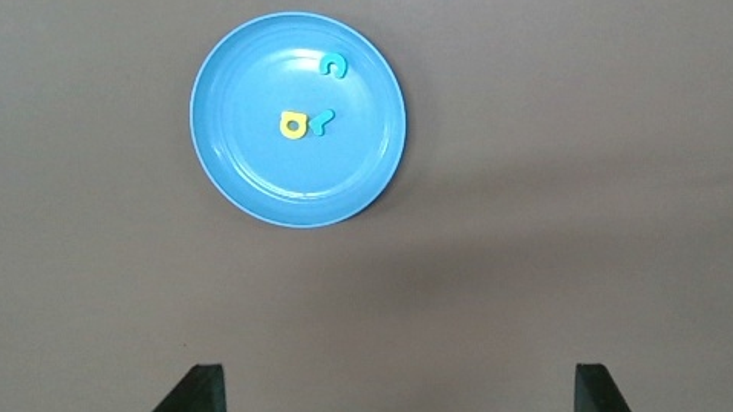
Aim at the blue plate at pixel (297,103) image vertical direction - up
the blue plate depth along approach from the fingertips - 40 centimetres
